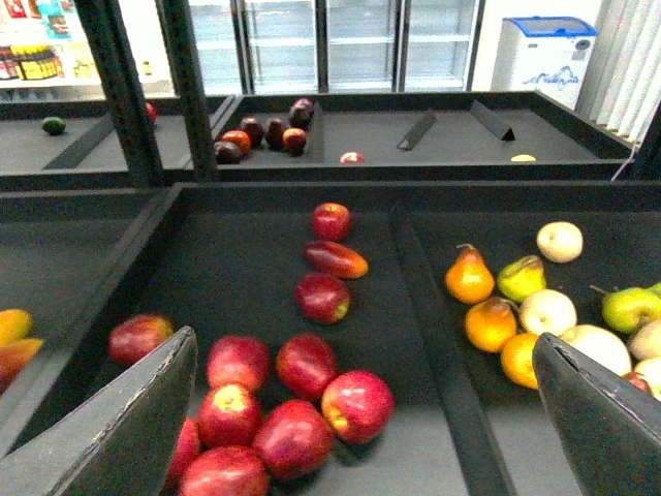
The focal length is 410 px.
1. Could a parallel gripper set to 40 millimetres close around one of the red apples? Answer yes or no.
no
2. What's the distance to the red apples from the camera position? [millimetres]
483 millimetres
